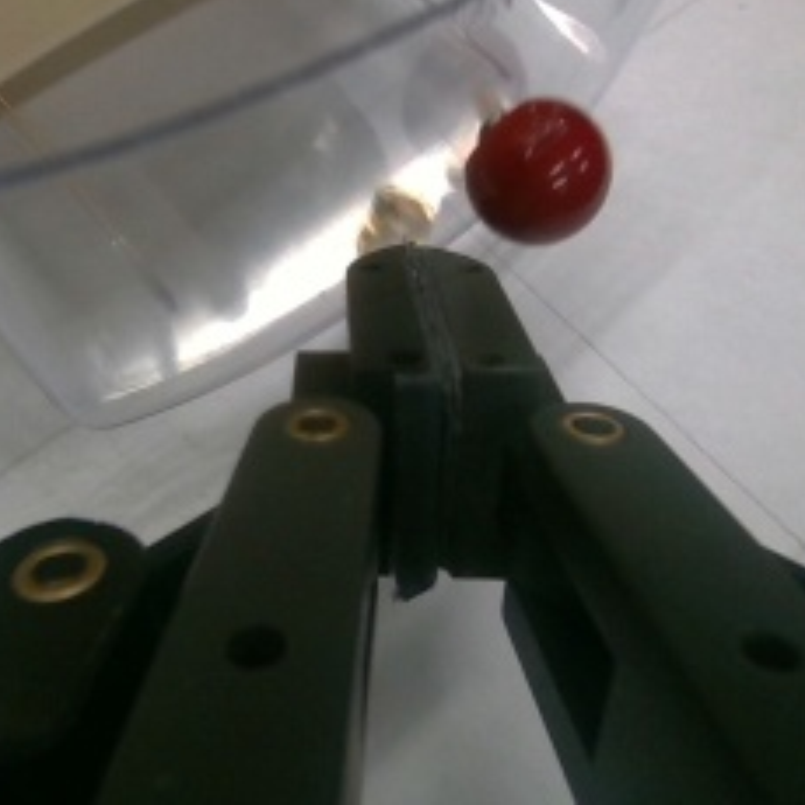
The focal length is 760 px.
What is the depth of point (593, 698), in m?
0.07
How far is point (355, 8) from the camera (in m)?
0.17
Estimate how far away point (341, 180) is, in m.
0.15
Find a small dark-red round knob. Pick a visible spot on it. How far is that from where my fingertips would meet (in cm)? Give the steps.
Where the fingertips would meet: at (394, 352), depth ≈ 10.8 cm
Small dark-red round knob: at (537, 169), depth ≈ 11.0 cm
Ahead = object depth - fingertip depth = 11.0 - 10.8 = 0.2 cm
Right of the fingertips ≈ 2.1 cm
Down from the fingertips ≈ -2.7 cm
Distance = √(ahead² + right² + down²) = √(0.2² + 2.1² + (-2.7)²) = 3.4 cm
